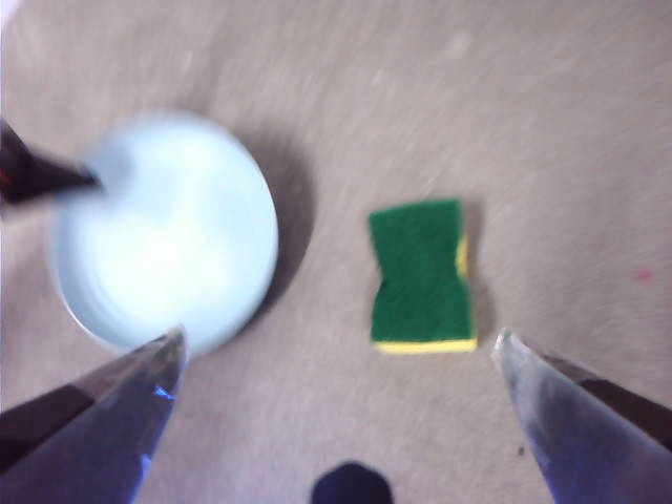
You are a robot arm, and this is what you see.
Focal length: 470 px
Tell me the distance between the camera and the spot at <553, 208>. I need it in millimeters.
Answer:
328mm.
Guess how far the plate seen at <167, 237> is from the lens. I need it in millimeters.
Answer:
Close to 433mm.
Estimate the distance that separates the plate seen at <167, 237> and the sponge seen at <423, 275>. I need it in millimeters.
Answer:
approx 246mm
